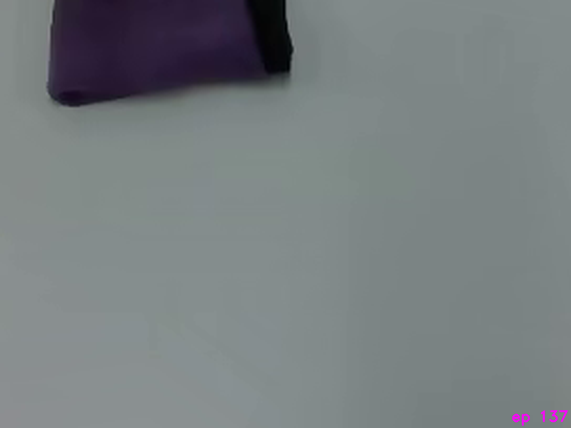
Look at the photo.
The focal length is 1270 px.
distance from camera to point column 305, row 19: 58.2 centimetres
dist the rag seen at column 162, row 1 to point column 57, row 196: 10.2 centimetres
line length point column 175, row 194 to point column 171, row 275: 3.8 centimetres
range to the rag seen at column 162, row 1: 56.7 centimetres
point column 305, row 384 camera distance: 49.8 centimetres
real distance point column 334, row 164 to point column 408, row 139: 3.4 centimetres
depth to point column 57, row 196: 53.7 centimetres
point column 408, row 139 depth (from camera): 55.1 centimetres
